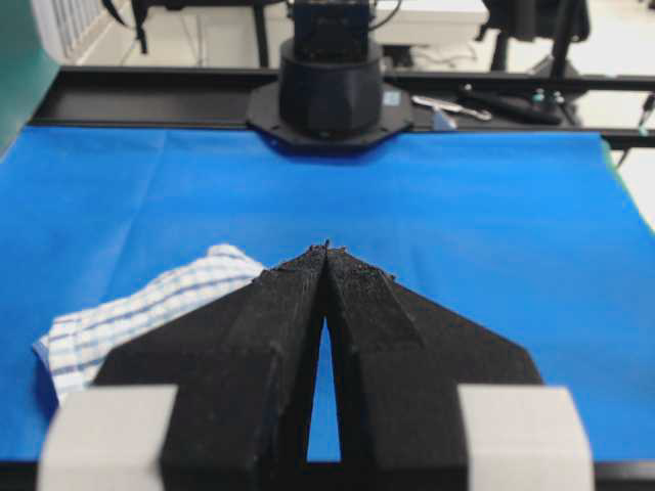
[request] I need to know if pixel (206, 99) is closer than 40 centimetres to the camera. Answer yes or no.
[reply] no
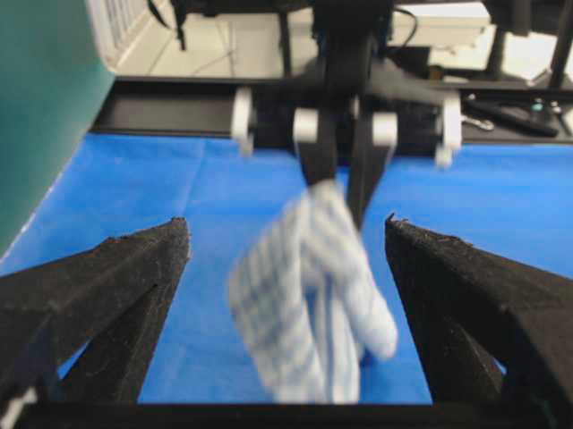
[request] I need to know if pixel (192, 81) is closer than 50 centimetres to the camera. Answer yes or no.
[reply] no
